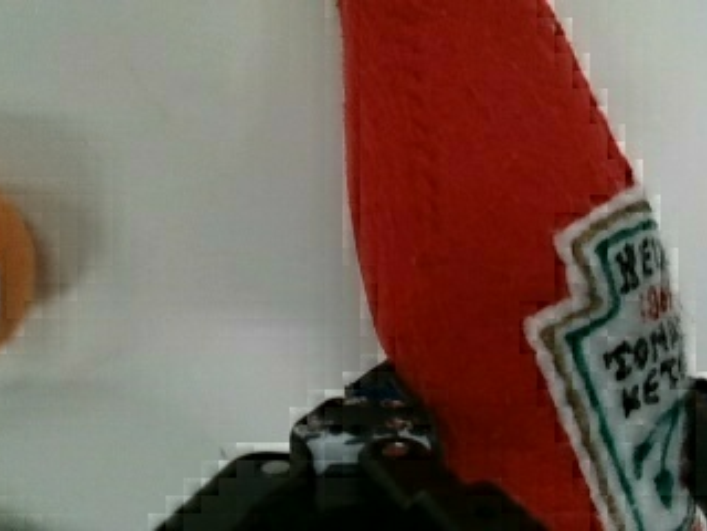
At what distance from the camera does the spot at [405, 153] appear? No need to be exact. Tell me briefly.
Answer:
Estimated at 14 centimeters.
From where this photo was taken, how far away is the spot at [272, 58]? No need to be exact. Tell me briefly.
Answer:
Roughly 18 centimeters from the viewpoint.
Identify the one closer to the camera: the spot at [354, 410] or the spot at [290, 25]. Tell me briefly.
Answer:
The spot at [354, 410], by the look of it.
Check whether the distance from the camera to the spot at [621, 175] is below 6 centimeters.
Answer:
no
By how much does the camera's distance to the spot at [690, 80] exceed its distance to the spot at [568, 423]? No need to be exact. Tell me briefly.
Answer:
Roughly 5 centimeters.
